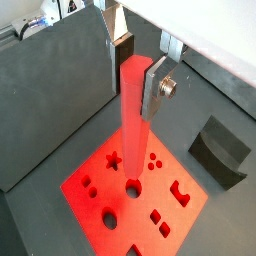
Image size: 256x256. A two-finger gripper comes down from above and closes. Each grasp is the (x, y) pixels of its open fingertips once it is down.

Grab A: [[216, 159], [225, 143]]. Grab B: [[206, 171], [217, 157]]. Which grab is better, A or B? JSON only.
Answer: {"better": "B", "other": "misses"}

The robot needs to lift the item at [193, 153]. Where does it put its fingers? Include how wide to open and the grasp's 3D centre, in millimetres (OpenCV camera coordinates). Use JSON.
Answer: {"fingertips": [[216, 181], [221, 157]], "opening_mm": 57, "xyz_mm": [231, 74, 381]}

